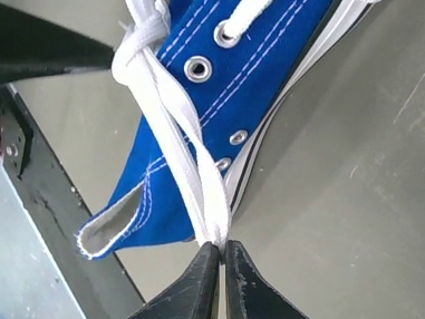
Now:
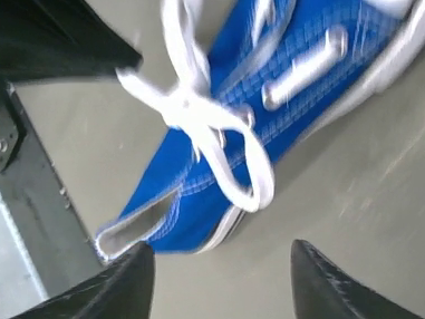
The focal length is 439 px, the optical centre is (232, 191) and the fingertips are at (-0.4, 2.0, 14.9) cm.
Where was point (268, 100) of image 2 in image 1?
[220, 35]
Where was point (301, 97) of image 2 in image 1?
[264, 24]
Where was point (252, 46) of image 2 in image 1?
out of view
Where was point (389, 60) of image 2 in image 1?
out of view
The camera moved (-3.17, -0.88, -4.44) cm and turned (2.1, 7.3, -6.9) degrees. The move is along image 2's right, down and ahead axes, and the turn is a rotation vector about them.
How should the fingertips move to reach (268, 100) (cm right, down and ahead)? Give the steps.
Match in image 1: (220, 35)
Lens distortion: small
Corrected for the turn = (220, 35) rotated by (-2.1, -7.3, 6.9) degrees = (182, 48)
Disparity in x = 182 - 268 = -86 px
Pixels from centre = 182 - 232 = -50 px
Depth = (focal length * move right - pixels from centre * move ahead) / disparity = (439 * (-3.17) - (-50) * (-4.44)) / (-86) = (-1391.63 - 222) / (-86) = -1613.63 / (-86) = 18.8 cm
Right of the camera = (x - centre x) * depth / focal length = (268 - 232) * 18.8 / 439 = 1.5 cm
Down from the camera = (y - centre y) * depth / focal length = (100 - 191) * 18.8 / 439 = -3.9 cm
From the fingertips = (right, down, depth) - fingertips = (1.5, -3.9, 18.8) - (-0.4, 2.0, 14.9) = (1.9, -5.9, 3.9) cm
Between the fingers? no
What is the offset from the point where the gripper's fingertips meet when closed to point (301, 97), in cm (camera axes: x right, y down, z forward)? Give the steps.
Match in image 1: (264, 24)
Lens distortion: small
Corrected for the turn = (264, 24) rotated by (-2.1, -7.3, 6.9) degrees = (227, 44)
Disparity in x = 227 - 301 = -74 px
Pixels from centre = 227 - 232 = -5 px
Depth = (focal length * move right - pixels from centre * move ahead) / disparity = (439 * (-3.17) - (-5) * (-4.44)) / (-74) = (-1391.63 - 22.2) / (-74) = -1413.83 / (-74) = 19.1 cm
Right of the camera = (x - centre x) * depth / focal length = (301 - 232) * 19.1 / 439 = 3.0 cm
Down from the camera = (y - centre y) * depth / focal length = (97 - 191) * 19.1 / 439 = -4.1 cm
From the fingertips = (right, down, depth) - fingertips = (3.0, -4.1, 19.1) - (-0.4, 2.0, 14.9) = (3.4, -6.1, 4.2) cm
Between the fingers? no
